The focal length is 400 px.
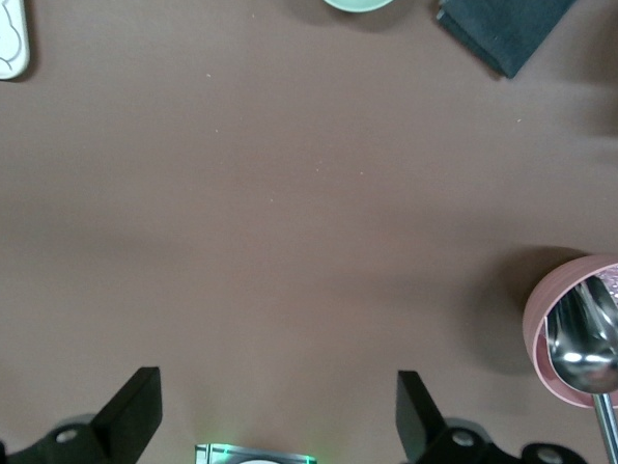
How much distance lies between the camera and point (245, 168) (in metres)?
0.491

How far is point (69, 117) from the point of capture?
477 millimetres

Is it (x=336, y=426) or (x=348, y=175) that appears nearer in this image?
(x=348, y=175)

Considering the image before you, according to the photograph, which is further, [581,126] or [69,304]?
[69,304]

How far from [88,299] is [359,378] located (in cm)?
39.7

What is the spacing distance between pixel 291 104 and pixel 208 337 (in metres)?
0.337

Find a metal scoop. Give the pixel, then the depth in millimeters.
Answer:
[593, 348], 472 millimeters

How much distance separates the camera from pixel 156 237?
1.709 feet

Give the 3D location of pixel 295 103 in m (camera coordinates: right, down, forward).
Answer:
(-0.016, -0.149, 0.466)

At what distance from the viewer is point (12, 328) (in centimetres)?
56.7

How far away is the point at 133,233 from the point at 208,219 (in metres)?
0.103

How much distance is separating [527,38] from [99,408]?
2.479 feet

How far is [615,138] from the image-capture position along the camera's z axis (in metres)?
0.470

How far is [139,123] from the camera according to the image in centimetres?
47.7

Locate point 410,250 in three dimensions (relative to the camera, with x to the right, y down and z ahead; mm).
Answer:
(130, 24, 519)

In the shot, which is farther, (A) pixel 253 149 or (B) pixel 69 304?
(B) pixel 69 304

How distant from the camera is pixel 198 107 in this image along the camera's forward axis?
18.50 inches

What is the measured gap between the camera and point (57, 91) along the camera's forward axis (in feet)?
1.535
